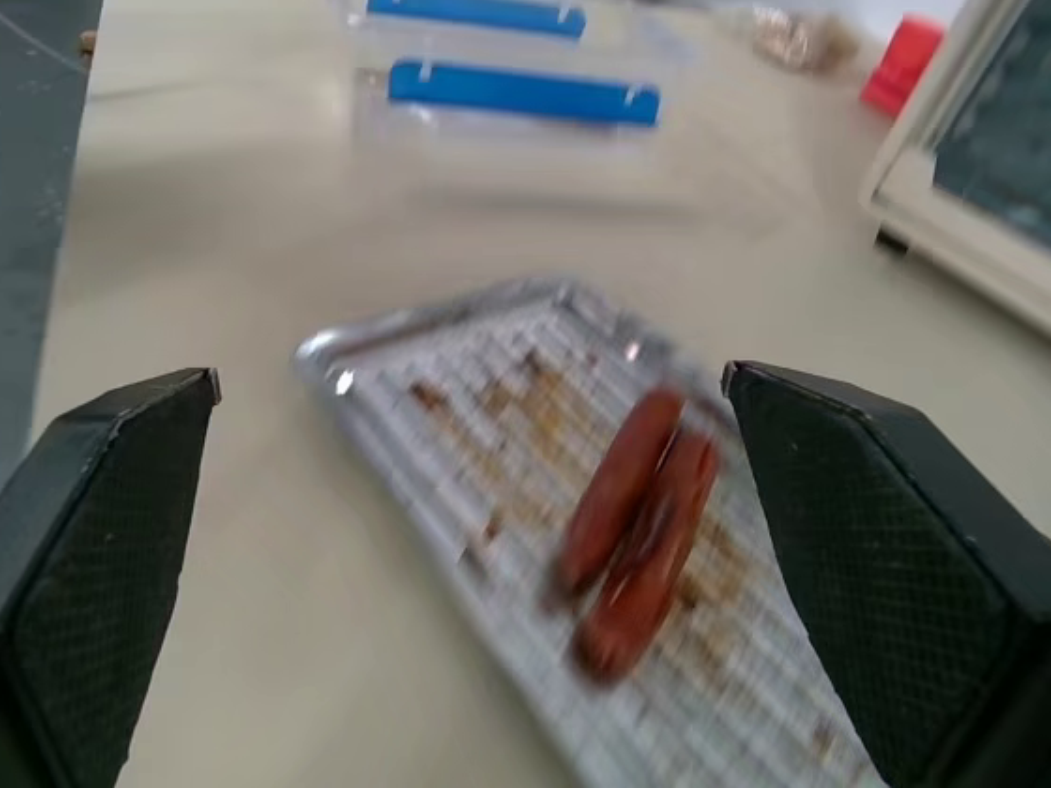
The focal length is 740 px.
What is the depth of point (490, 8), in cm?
50.0
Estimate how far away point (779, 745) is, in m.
0.182
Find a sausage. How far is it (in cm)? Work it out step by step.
Location: (629, 610)
Opposite edges: (626, 546), (679, 573)
Span in pixels = √((679 - 626)² + (573 - 546)²) = 59 px
Actual span ≈ 1.6 cm
Distance = focal length × actual span / span in pixels = 740 × 1.6 / 59 = 20.1 cm
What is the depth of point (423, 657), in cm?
19.1
